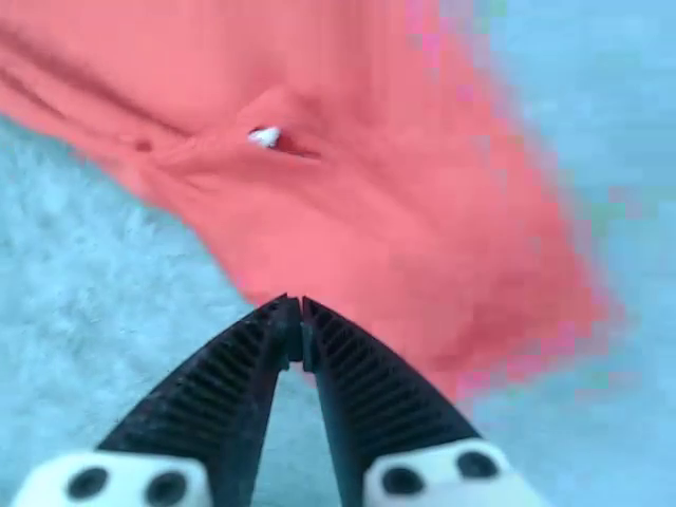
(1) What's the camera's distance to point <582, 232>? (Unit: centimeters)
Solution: 19.4 centimeters
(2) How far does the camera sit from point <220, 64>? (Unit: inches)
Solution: 6.5 inches
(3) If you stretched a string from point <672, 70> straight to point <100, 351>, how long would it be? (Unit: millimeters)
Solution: 250 millimeters
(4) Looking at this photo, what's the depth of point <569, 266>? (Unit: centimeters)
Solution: 20.0 centimeters
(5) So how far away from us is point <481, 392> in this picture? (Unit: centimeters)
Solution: 22.5 centimeters
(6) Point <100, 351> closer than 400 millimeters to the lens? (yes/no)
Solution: Yes
